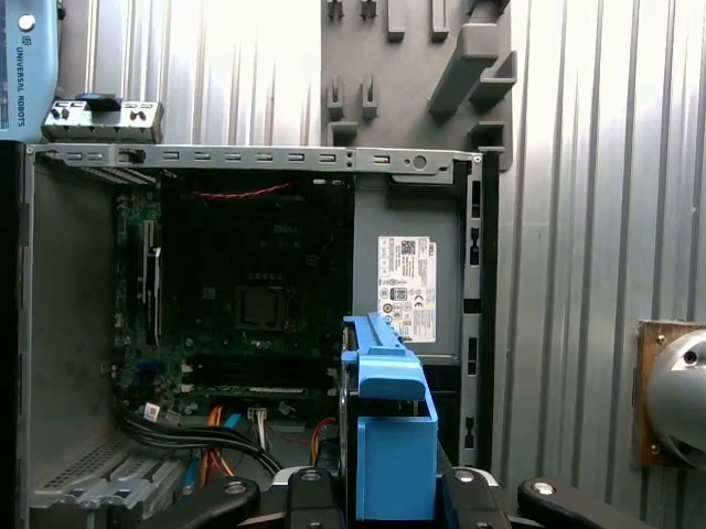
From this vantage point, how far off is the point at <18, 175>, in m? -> 0.306 m.
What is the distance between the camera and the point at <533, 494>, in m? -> About 0.104 m from the camera.
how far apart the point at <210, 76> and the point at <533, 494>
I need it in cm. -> Roughly 50.1 cm.
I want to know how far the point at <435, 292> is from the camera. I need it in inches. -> Estimated at 12.6 in.
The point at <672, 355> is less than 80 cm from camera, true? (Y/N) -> Y
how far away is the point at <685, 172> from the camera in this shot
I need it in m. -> Approximately 0.480 m.
